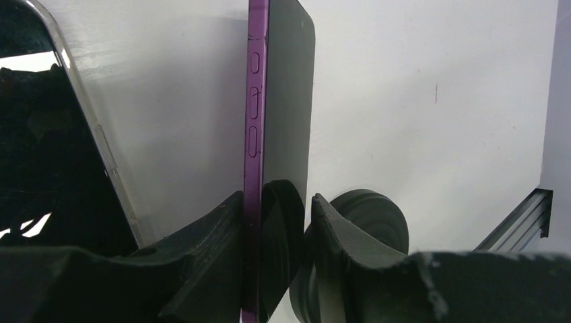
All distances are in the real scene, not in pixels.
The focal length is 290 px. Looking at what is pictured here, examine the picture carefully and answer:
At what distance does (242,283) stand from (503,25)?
1.230ft

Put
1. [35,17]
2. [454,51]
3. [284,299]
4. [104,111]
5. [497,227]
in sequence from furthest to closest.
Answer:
[497,227]
[454,51]
[284,299]
[104,111]
[35,17]

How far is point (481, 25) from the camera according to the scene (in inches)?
11.21

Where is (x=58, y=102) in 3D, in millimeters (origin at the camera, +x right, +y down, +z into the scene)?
(-83, -22, 104)

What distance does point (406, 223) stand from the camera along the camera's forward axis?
0.240m

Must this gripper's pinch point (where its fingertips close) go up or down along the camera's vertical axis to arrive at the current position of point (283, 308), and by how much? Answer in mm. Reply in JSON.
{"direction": "down", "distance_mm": 80}

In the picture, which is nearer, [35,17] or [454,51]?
[35,17]

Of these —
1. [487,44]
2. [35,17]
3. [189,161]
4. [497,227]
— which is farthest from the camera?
[497,227]

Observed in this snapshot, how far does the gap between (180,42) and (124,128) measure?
46mm

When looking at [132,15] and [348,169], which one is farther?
[348,169]

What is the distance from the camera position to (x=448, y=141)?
283mm

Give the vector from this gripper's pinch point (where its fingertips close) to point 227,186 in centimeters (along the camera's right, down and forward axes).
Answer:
(-2.9, -0.5, 0.7)

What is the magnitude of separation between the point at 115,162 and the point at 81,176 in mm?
15

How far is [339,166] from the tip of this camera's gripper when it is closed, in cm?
6.8

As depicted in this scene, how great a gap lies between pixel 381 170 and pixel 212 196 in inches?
5.44

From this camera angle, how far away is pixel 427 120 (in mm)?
257

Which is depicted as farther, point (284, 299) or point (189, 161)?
point (284, 299)

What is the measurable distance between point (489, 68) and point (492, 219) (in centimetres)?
19.8

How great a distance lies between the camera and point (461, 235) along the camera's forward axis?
0.337 m

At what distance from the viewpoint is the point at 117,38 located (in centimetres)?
11.7

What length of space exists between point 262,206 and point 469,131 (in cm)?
28.7

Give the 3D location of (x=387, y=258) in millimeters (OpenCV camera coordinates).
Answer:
(22, 21, 67)

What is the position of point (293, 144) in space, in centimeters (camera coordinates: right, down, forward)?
(0.2, -1.0, 14.7)

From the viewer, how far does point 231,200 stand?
12.6cm

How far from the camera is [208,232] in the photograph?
9.1 centimetres

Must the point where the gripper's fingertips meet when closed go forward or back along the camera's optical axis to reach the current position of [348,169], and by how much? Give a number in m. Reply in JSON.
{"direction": "forward", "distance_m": 0.059}

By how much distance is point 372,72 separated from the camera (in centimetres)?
20.6
